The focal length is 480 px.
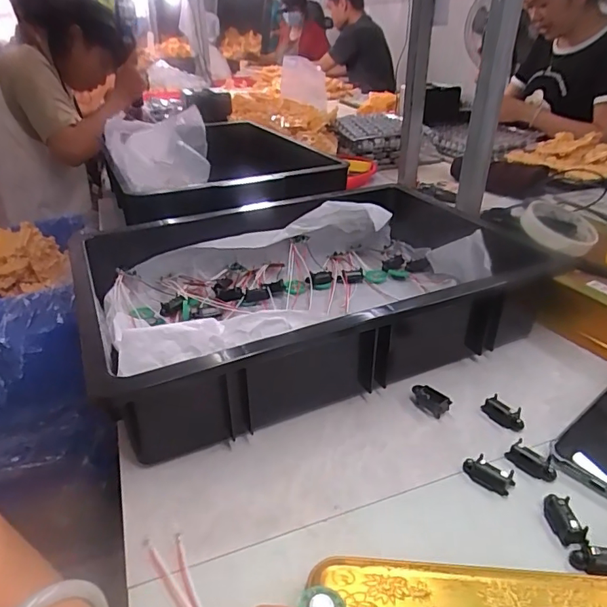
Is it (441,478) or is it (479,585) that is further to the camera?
(441,478)

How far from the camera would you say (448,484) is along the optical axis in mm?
358

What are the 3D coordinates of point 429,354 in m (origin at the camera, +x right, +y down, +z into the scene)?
(0.131, 0.053, 0.501)

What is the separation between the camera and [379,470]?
1.213ft

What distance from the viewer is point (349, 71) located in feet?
7.499

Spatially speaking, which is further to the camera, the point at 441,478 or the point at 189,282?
the point at 189,282

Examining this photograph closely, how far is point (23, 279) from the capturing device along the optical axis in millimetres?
961

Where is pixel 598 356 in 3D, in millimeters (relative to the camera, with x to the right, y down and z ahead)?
(289, 52, 474)

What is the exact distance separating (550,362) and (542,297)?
0.254ft

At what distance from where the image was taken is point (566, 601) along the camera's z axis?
0.271 m

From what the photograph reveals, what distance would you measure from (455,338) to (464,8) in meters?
2.415

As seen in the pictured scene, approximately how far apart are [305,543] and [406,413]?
0.149 m

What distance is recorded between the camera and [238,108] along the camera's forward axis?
1.346 m

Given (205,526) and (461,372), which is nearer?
(205,526)

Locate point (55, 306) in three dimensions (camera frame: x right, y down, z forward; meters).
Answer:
(-0.401, 0.005, 0.782)

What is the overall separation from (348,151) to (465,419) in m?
0.816

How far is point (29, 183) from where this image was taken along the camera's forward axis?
1.296 m

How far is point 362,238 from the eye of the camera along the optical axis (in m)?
0.698

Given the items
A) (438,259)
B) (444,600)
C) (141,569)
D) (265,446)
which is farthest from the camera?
(438,259)

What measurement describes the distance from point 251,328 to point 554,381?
285mm

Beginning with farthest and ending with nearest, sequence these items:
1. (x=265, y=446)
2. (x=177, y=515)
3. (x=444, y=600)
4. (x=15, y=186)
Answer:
(x=15, y=186) → (x=265, y=446) → (x=177, y=515) → (x=444, y=600)

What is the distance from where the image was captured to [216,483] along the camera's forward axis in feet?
1.194

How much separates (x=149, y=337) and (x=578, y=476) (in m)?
0.330
